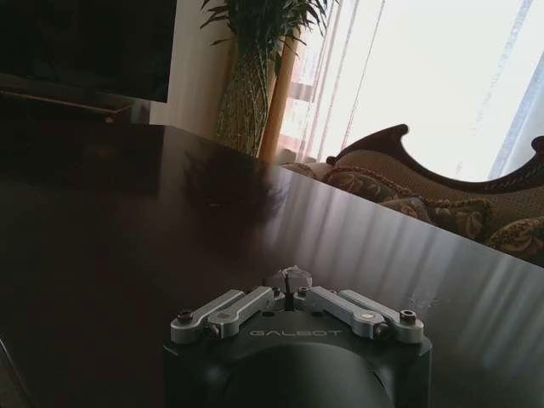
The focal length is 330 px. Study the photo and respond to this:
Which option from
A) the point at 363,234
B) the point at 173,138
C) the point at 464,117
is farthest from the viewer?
the point at 464,117

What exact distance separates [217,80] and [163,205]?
264.8cm

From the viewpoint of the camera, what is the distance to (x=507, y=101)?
1.791 metres

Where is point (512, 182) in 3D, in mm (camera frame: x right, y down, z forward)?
(1014, -101, 1364)

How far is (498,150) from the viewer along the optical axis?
6.059 feet

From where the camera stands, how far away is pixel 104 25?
6.430 feet

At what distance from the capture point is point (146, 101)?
239.4cm

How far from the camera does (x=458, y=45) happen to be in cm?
188.8

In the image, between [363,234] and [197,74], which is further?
[197,74]

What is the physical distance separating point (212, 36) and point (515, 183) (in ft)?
7.333

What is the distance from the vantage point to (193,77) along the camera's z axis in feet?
8.440

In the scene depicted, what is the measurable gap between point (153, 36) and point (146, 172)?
1.975 meters

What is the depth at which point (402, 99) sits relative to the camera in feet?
6.932

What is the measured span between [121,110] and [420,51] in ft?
6.331

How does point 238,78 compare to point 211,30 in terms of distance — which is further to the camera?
point 211,30

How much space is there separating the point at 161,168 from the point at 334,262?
0.924 ft

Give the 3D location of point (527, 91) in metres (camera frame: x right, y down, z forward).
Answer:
(1.365, -0.608, 1.736)

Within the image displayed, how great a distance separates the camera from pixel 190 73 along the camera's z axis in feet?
8.331

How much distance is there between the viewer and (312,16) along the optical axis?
2112mm

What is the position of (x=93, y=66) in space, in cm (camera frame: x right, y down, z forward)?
(-107.3, -86.2, 202.6)

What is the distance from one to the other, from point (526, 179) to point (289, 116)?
1744 mm

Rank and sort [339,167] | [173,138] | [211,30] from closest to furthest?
[173,138], [339,167], [211,30]

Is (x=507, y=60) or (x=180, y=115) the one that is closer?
(x=507, y=60)
